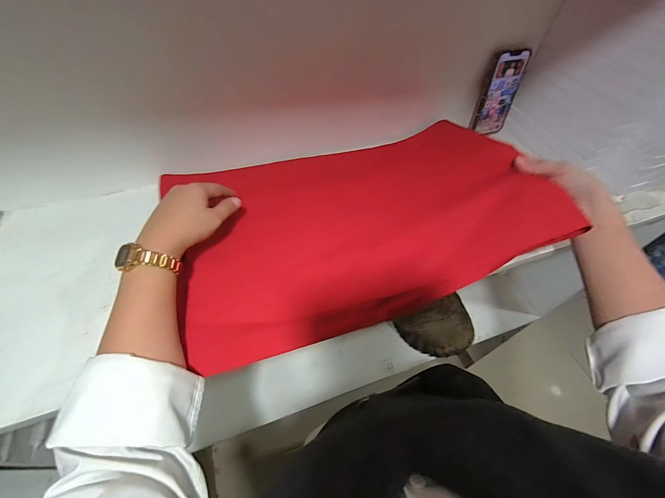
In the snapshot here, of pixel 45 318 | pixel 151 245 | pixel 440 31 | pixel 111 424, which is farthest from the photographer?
pixel 440 31

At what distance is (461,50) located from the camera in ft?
2.087

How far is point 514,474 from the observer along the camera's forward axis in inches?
8.55

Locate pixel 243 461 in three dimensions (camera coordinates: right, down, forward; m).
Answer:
(-0.359, 0.855, 1.196)

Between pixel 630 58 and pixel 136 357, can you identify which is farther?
pixel 630 58

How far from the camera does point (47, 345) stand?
0.325m

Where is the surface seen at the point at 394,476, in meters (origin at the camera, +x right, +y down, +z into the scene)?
(0.046, 0.170, 0.222)

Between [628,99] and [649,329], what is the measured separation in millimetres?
359

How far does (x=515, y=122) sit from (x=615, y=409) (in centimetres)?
51.2

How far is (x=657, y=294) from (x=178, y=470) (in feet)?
1.702

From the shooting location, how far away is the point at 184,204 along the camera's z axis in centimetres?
33.6

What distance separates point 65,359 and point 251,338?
0.198 meters

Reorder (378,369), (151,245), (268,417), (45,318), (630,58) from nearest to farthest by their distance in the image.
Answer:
1. (151,245)
2. (45,318)
3. (630,58)
4. (268,417)
5. (378,369)

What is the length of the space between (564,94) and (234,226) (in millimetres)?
590

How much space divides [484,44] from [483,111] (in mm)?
154

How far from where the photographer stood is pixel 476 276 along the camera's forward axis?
0.340m

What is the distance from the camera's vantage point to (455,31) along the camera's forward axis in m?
0.631

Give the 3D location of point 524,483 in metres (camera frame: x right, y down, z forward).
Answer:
(0.135, 0.165, 0.209)

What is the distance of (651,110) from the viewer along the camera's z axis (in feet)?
1.448

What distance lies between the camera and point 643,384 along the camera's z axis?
28.9 cm

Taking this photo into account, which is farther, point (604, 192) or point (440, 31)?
point (440, 31)

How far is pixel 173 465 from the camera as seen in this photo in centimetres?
25.8
